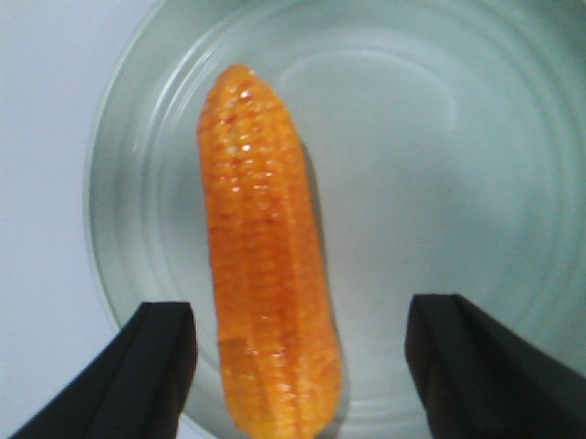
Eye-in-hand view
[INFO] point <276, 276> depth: 14.5 centimeters
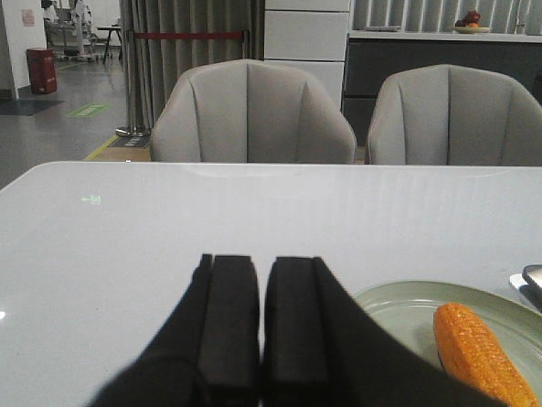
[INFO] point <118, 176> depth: 77.8 centimeters
